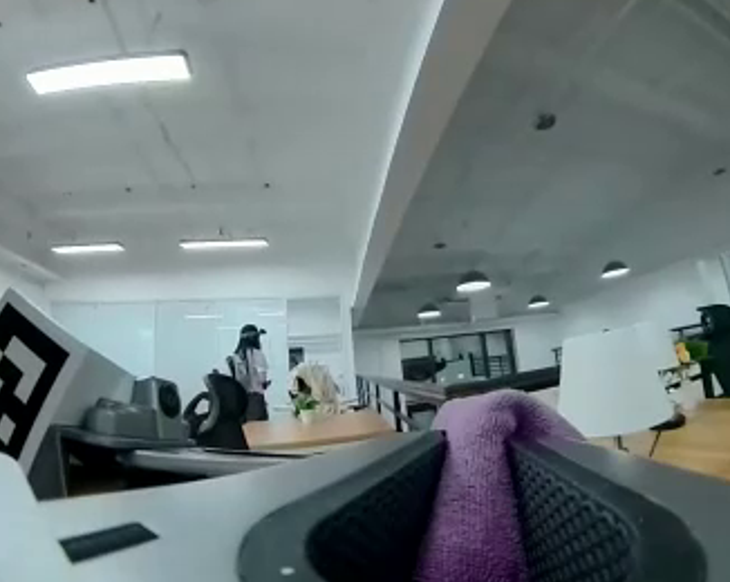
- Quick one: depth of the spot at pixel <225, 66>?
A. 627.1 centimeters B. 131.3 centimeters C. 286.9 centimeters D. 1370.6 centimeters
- C
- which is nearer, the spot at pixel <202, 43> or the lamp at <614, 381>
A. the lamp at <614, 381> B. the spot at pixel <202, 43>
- A
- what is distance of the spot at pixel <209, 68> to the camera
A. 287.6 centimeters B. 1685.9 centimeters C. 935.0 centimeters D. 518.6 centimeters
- A
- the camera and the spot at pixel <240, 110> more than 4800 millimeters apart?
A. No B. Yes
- A
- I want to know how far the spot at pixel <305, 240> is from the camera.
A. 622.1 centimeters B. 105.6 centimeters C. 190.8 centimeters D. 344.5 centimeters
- A
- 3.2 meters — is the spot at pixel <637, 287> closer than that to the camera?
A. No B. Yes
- A
